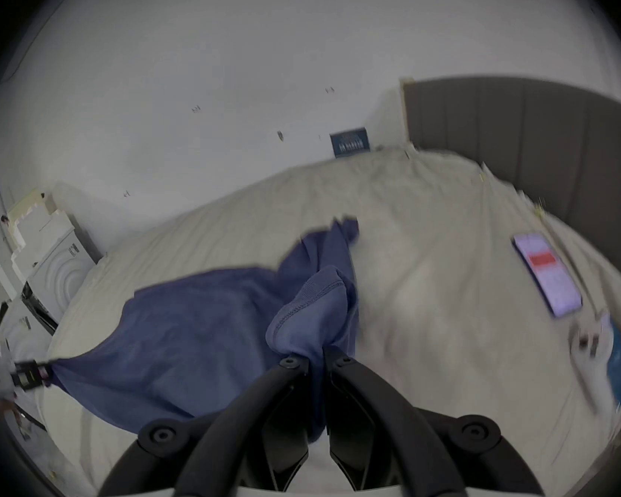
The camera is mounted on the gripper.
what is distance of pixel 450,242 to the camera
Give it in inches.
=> 11.6 inches
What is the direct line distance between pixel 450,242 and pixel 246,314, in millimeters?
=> 337 millimeters
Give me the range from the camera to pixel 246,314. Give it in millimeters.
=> 287 millimeters
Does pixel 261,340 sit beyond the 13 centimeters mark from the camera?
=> yes
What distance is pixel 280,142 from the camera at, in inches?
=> 35.7 inches
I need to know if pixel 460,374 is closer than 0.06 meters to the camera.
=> no
